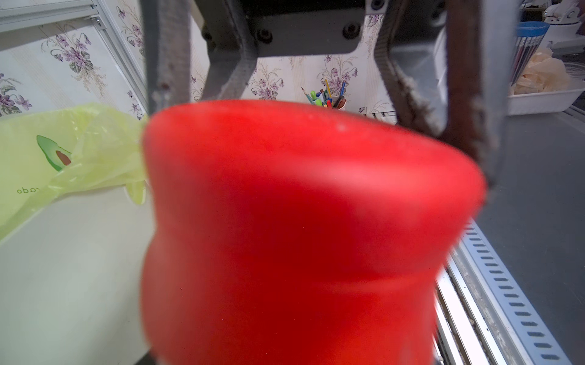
[request] Would you say pixel <209, 92> lies more than 0.05 m from where the camera is?
[reply] Yes.
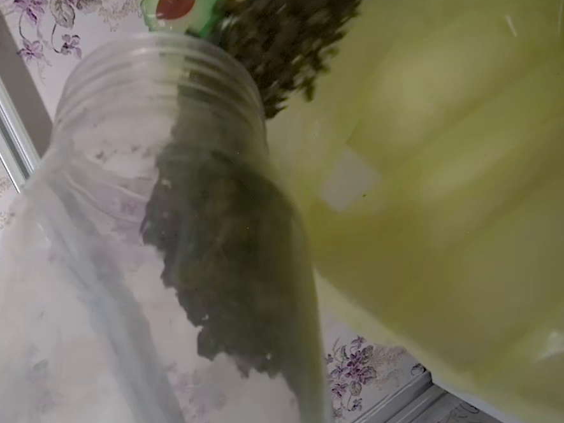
[request] Would you say pixel <380, 405> lies more than 1.4 m from where the camera is?
[reply] No.
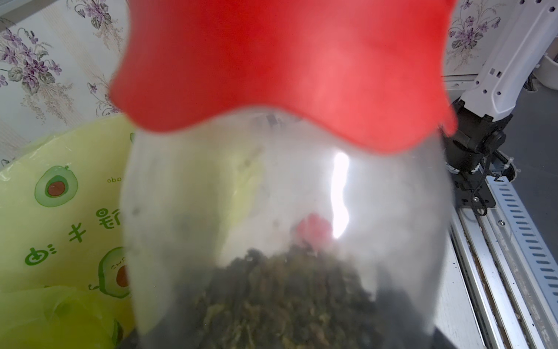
[request] Would you say pixel <455, 165> lies more than 0.2 m from where the camera is?
[reply] Yes.
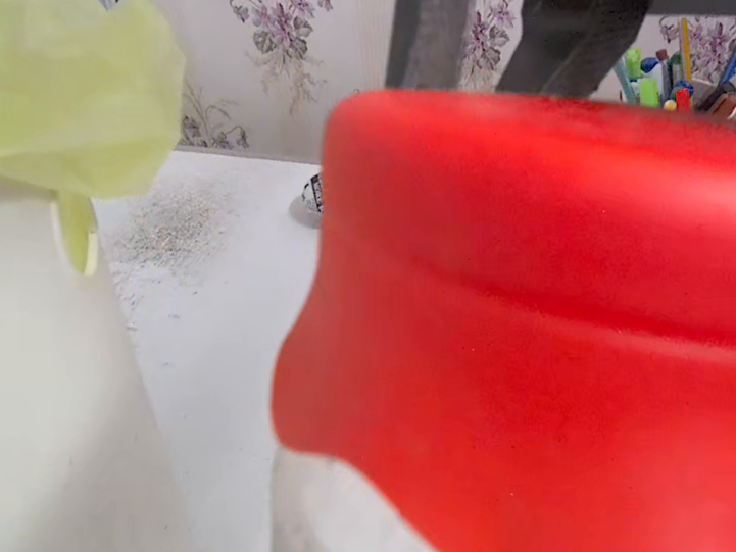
[request] Would you say pixel <55, 47> lies more than 0.2 m from where the camera is?
[reply] No.
